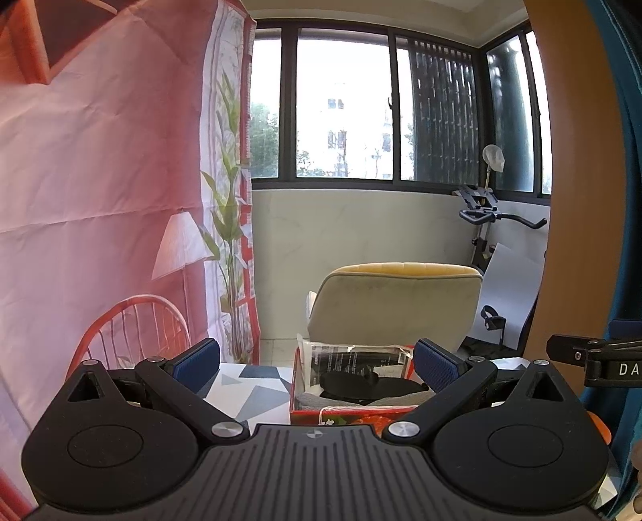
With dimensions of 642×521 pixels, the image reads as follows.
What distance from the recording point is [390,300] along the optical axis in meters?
0.67

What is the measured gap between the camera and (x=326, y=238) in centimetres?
188.8

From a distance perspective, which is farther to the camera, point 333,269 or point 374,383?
point 333,269

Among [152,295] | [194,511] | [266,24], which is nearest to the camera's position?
[194,511]

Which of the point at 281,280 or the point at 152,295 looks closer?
the point at 152,295

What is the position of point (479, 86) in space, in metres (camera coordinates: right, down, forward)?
(1.283, -1.446, 1.770)

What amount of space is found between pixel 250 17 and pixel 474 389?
1.29 m

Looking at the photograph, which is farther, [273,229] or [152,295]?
[273,229]

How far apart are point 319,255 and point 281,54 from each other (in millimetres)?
1459

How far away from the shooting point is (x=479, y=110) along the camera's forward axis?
1836mm

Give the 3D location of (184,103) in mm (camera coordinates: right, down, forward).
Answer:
(-295, -373, 548)

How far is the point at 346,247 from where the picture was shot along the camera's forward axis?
1.91 metres

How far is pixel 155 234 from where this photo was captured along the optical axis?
50.8 cm

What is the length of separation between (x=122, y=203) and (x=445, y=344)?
32.88 inches

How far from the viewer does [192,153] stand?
0.62 metres

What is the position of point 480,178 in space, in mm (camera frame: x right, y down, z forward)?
(1244, -703, 1961)

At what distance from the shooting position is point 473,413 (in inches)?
2.40

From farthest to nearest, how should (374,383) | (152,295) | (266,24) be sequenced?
1. (266,24)
2. (374,383)
3. (152,295)

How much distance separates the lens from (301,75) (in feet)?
5.72

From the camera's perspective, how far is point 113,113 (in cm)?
34.0

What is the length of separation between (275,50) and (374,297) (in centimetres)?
195.2

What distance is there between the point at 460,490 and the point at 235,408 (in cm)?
68.2

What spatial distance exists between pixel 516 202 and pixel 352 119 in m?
1.21
